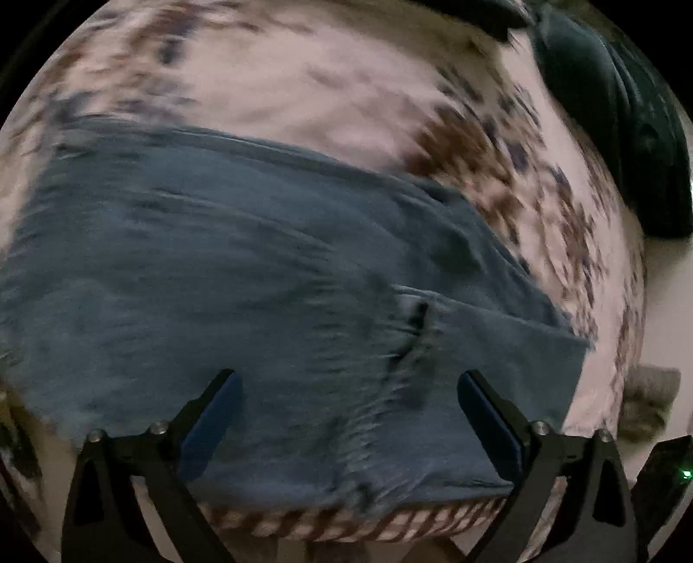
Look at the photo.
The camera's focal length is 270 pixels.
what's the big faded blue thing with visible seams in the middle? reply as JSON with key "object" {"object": "folded denim garment"}
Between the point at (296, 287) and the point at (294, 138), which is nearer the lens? the point at (296, 287)
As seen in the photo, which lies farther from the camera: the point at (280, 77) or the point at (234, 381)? The point at (280, 77), I'd say.
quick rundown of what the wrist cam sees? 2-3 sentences A folded blue denim garment lies on a cream fabric with a brown and dark blue floral pattern. Two open gripper fingers with blue pads reach in from the bottom edge. There's dark teal fabric at the top right and a small grey-green bit of cloth at the right edge.
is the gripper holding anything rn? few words Holding nothing, jaws open
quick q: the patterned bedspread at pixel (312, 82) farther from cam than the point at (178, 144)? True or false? true
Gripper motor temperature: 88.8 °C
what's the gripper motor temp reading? The gripper motor temperature reads 88.8 °C.
